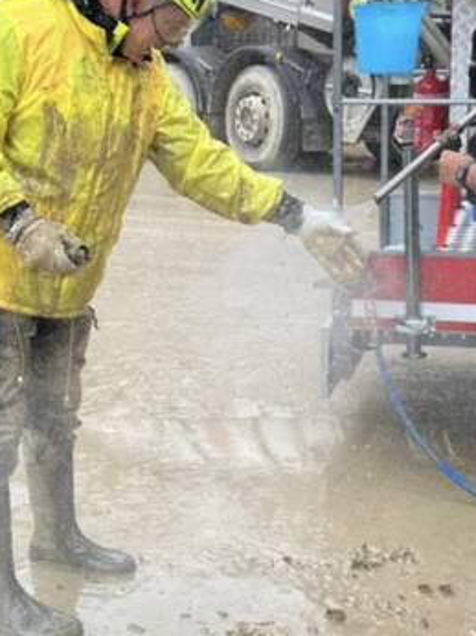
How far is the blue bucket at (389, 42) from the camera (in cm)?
496.9
